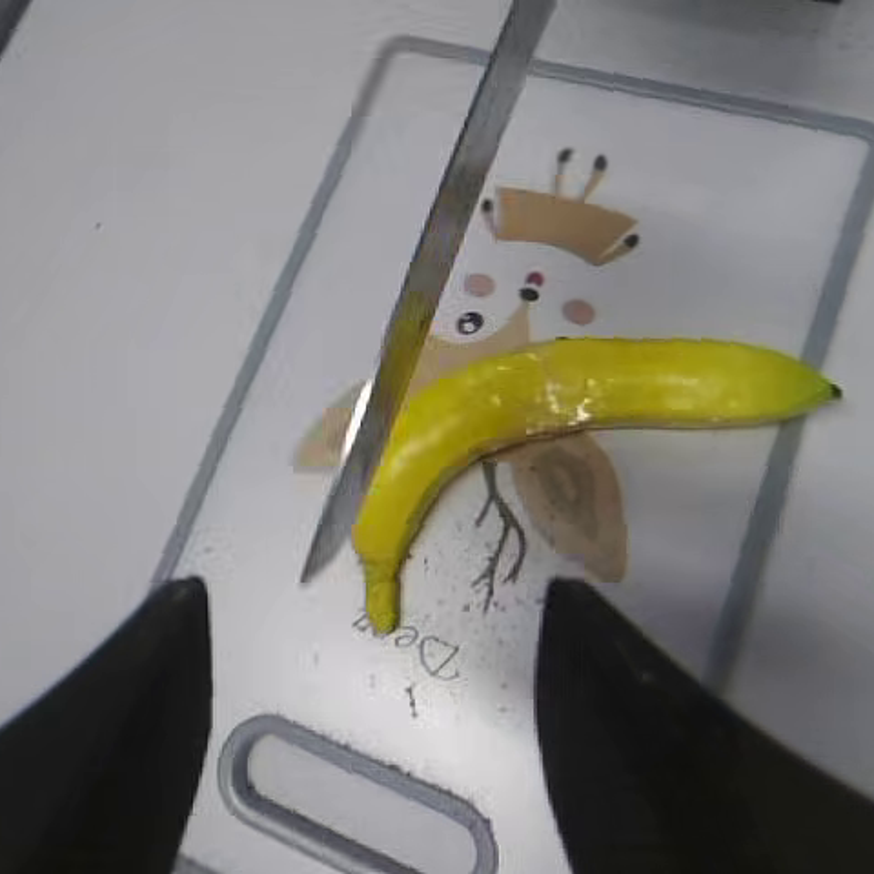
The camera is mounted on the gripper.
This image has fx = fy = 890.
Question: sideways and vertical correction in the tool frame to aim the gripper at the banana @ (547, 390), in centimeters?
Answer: Move 6.8 cm to the right and 3.8 cm down.

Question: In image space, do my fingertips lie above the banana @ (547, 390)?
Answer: No.

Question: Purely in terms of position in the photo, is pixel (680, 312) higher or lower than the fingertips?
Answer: Pixel (680, 312) is higher in the photo.

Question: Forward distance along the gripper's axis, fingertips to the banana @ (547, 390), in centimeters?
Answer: 21.5 cm along the approach axis.

